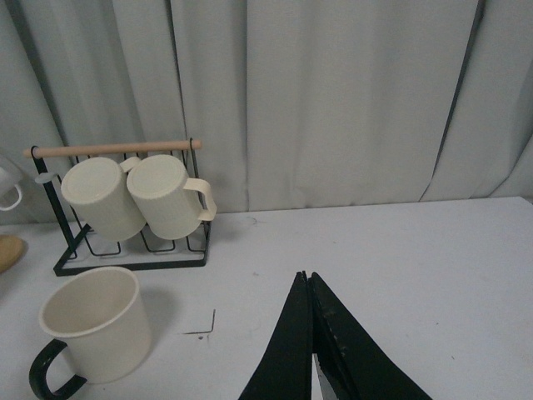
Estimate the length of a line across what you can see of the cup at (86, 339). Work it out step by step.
True size ≈ 11.0 cm
Opposite edges: (65, 283), (103, 382)
Size in the image = sqrt((103 - 65)^2 + (382 - 283)^2) = 106 px
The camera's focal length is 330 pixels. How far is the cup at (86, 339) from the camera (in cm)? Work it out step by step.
Depth = focal length * true size / size in the image = 330 * 11.0 / 106 = 34.2 cm
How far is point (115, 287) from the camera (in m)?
0.38
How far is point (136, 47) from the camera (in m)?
0.44
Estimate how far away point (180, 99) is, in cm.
48.2
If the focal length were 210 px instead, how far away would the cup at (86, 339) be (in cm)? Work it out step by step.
Depth = focal length * true size / size in the image = 210 * 11.0 / 106 = 21.8 cm
